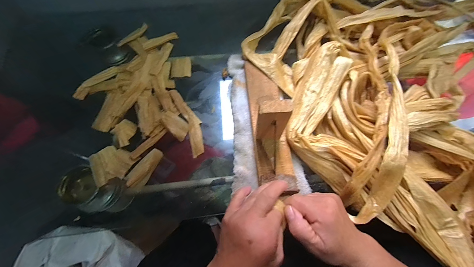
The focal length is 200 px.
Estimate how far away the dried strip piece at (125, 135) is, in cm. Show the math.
Edge pixels: (130, 121), (115, 145)
Physical span ~ 5.2 cm
Apparent span = sqrt((130 - 115)**2 + (145 - 121)**2) = 28 px
Depth = focal length * physical span / apparent span = 200 * 5.2 / 28 = 37.1 cm
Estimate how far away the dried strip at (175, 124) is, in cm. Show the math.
Edge pixels: (161, 112), (185, 137)
Physical span ~ 6.3 cm
Apparent span = sqrt((185 - 161)**2 + (137 - 112)**2) = 35 px
Depth = focal length * physical span / apparent span = 200 * 6.3 / 35 = 36.0 cm
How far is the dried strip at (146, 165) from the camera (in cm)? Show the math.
Edge pixels: (160, 150), (128, 187)
Physical span ~ 8.3 cm
Apparent span = sqrt((160 - 128)**2 + (187 - 150)**2) = 49 px
Depth = focal length * physical span / apparent span = 200 * 8.3 / 49 = 33.9 cm
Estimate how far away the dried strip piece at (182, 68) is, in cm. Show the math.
Edge pixels: (171, 67), (191, 67)
Physical span ~ 4.3 cm
Apparent span = 191 - 171 = 20 px
Depth = focal length * physical span / apparent span = 200 * 4.3 / 20 = 43.0 cm
